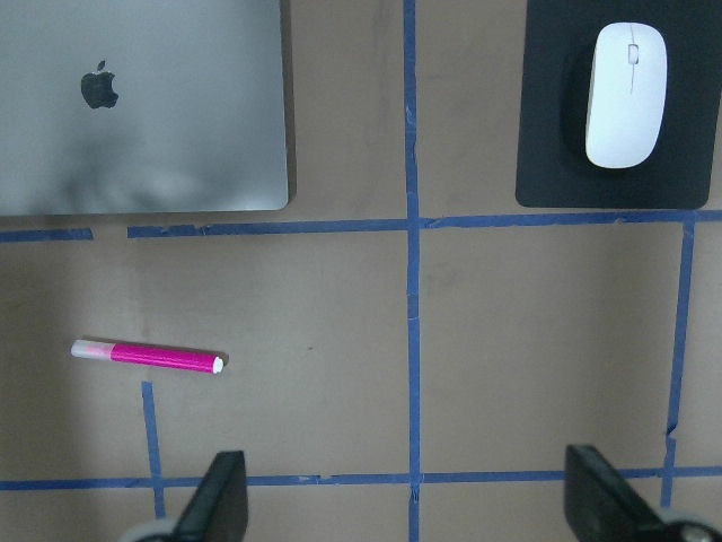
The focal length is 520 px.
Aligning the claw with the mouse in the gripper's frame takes 19.6 cm to the right and 17.6 cm up.
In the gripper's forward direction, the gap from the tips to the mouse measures 27.6 cm.
